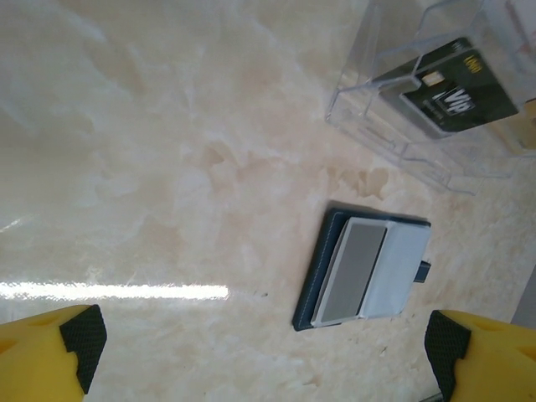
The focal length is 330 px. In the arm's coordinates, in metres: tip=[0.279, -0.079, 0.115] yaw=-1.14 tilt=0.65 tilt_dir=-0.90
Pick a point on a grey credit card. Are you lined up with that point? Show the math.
Grey credit card: at (352, 270)
Where the gripper would land if lowered straight down: (148, 219)
Error right in the image ≈ 0.155 m
Error up in the image ≈ -0.075 m
Image right, in the arm's axes = (cos(yaw), sin(yaw)) = (cos(-1.14), sin(-1.14)) = (0.418, -0.909)
Image up, in the arm's axes = (-sin(yaw), cos(yaw)) = (0.909, 0.418)
Move = error right × image right + error up × image up = 0.155 × (0.418, -0.909) + (-0.075) × (0.909, 0.418) = (-0.003, -0.172) m
New position = tip + move = (0.279, -0.079) + (-0.003, -0.172) = (0.276, -0.251) m
Distance to move = √((-0.003)² + (-0.172)²) = 0.172 m
Lined up (within 0.02 m)? 0.172 ≥ 0.02, so no
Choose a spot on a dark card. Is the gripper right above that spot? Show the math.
Dark card: at (452, 88)
Where the gripper would land if lowered straight down: (148, 219)
Error right in the image ≈ 0.171 m
Error up in the image ≈ 0.068 m
Image right, in the arm's axes = (cos(yaw), sin(yaw)) = (cos(-1.14), sin(-1.14)) = (0.418, -0.909)
Image up, in the arm's axes = (-sin(yaw), cos(yaw)) = (0.909, 0.418)
Move = error right × image right + error up × image up = 0.171 × (0.418, -0.909) + 0.068 × (0.909, 0.418) = (0.133, -0.127) m
New position = tip + move = (0.279, -0.079) + (0.133, -0.127) = (0.412, -0.206) m
Distance to move = √(0.133² + (-0.127)²) = 0.184 m
Lined up (within 0.02 m)? 0.184 ≥ 0.02, so no
